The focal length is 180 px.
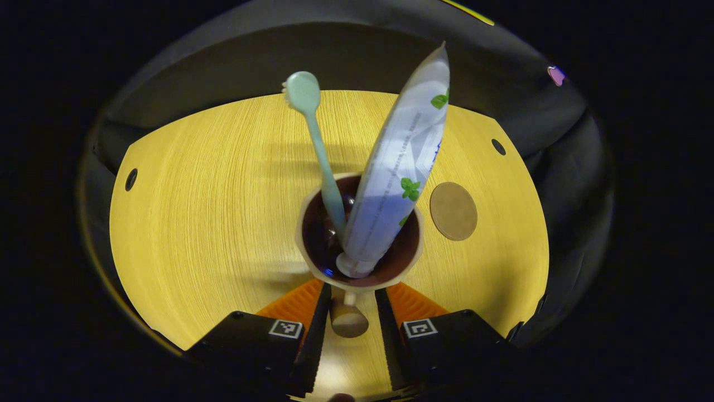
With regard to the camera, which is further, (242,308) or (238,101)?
(238,101)

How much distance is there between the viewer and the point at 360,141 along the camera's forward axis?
0.840ft

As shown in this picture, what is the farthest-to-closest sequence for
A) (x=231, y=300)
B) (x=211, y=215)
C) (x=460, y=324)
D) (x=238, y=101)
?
1. (x=238, y=101)
2. (x=211, y=215)
3. (x=231, y=300)
4. (x=460, y=324)

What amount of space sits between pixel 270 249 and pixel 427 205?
0.220 meters

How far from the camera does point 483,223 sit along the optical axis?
259mm

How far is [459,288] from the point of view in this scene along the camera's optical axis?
0.214 meters

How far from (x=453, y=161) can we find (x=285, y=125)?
11.76 inches

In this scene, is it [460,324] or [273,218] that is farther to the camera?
[273,218]

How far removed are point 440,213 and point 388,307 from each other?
0.191 metres

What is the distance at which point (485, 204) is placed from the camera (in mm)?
270

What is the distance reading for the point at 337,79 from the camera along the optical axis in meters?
0.252

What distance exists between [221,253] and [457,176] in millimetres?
381

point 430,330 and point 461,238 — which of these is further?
point 461,238

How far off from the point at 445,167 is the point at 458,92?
0.255 metres

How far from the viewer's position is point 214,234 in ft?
0.564

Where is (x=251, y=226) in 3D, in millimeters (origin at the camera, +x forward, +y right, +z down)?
(188, -125, 30)

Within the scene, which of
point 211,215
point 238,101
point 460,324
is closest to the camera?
point 460,324

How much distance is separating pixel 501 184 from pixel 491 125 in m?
0.262

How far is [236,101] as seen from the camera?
235 mm

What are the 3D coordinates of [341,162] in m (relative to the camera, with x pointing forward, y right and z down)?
(0.236, -0.020, -0.065)

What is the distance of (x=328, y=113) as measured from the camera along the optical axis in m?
0.266

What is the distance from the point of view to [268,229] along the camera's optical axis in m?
0.192

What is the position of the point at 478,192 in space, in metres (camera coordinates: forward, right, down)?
(0.273, 0.229, -0.025)
